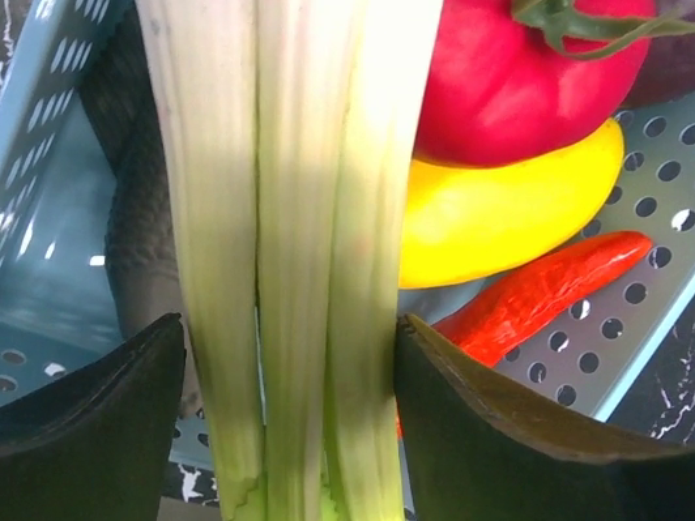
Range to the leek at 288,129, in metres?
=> 0.101 metres
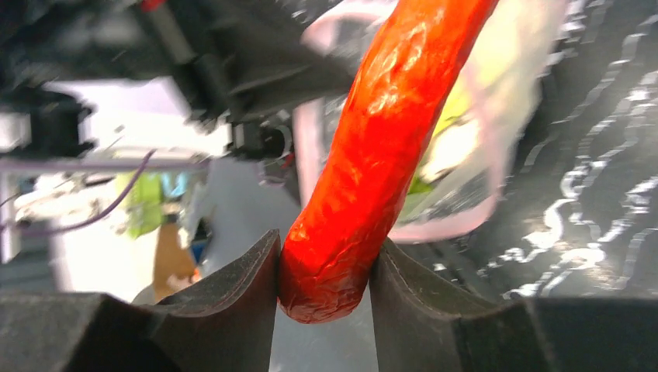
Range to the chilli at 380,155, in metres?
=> 0.091 metres
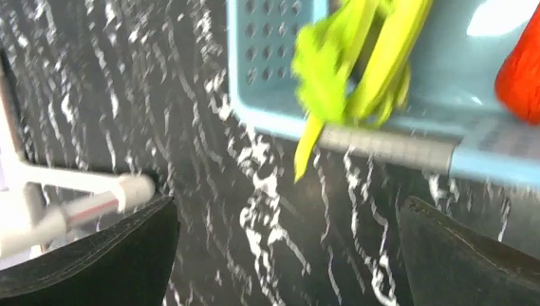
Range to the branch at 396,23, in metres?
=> 0.193 metres
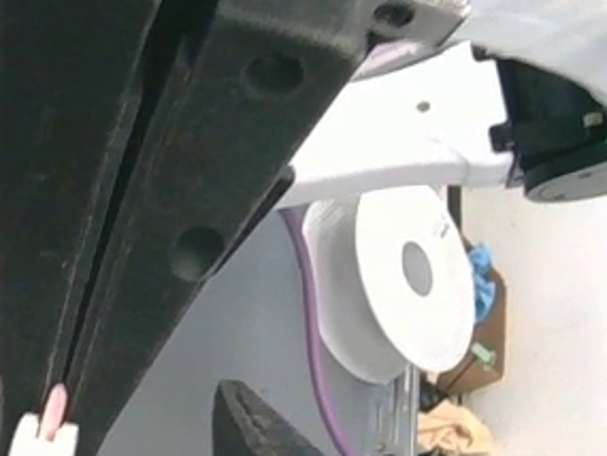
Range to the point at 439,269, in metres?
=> 0.951 metres
